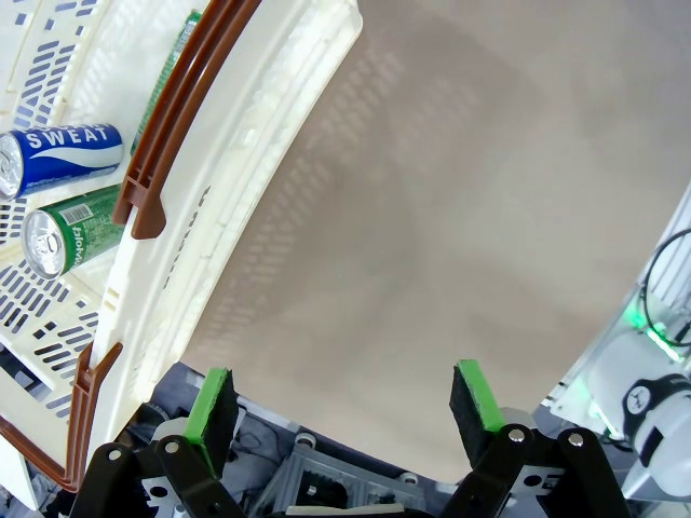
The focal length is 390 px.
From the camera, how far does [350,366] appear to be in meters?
0.375

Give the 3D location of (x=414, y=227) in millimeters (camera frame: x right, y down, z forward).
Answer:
(59, -33, 324)

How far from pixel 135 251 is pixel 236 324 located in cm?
24.3

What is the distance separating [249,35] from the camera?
11.3cm

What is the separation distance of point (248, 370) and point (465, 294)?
22.9cm

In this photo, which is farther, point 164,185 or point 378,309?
point 378,309

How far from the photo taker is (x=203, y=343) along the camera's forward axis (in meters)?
0.383

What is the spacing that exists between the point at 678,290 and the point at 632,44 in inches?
16.02

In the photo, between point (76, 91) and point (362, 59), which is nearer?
point (362, 59)

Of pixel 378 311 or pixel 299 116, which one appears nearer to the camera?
pixel 299 116

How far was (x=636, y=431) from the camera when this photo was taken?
0.363 metres

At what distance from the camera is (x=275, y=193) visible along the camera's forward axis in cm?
32.5

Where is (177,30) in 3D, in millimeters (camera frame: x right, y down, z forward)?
(-147, -208, 280)

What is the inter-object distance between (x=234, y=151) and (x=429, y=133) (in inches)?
6.41

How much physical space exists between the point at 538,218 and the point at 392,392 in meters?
0.219

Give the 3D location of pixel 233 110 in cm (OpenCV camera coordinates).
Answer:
(-4.4, -6.3, 14.5)

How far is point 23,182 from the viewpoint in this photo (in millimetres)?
206

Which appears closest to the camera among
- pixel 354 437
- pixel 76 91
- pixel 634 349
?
pixel 76 91

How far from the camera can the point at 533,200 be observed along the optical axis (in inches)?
12.02

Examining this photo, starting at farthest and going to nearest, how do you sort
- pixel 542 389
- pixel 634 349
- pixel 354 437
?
1. pixel 634 349
2. pixel 354 437
3. pixel 542 389

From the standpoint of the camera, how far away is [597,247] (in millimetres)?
312

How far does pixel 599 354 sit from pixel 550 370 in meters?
0.202

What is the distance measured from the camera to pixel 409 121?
0.968ft
